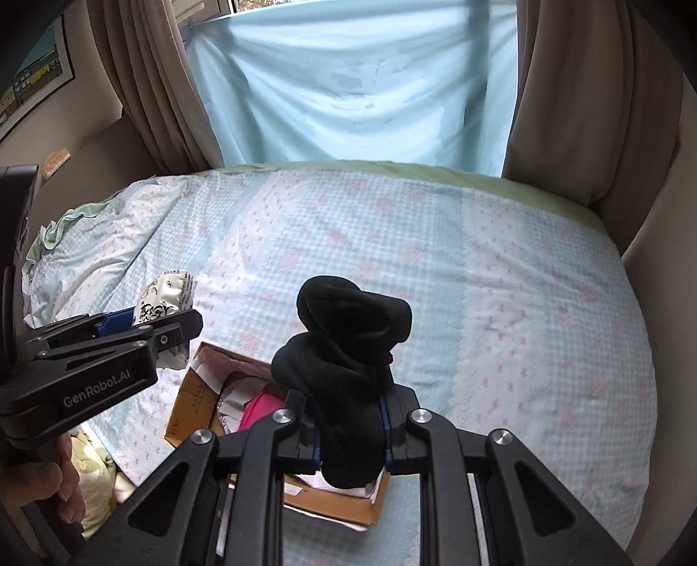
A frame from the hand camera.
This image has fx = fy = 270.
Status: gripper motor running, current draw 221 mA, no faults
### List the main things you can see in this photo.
Bed, cardboard box, curtains, grippers, black fabric bundle, framed picture

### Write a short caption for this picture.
Grippers sorting items over a bed

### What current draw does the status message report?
221 mA

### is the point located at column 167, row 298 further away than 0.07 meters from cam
Yes.

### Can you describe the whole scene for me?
Two black grippers are being used over a bed with a pale patterned cover. One holds a dark, soft bundle above an open cardboard box, and the other holds a small whitish item with dark markings. Behind the bed, light blue fabric covers most of a window between heavy curtains.

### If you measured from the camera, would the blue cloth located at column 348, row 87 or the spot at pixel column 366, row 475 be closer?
spot at pixel column 366, row 475

